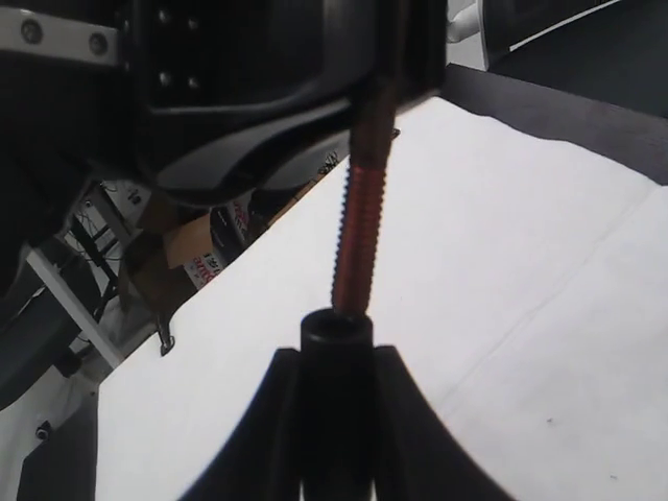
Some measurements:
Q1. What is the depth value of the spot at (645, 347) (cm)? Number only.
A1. 31.6

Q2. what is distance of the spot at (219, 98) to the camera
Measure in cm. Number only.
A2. 10.9

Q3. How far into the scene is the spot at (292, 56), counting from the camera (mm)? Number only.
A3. 99

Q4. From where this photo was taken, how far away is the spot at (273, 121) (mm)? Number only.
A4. 107

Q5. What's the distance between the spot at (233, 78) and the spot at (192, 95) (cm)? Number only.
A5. 1.1

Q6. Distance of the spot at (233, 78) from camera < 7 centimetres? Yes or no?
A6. No

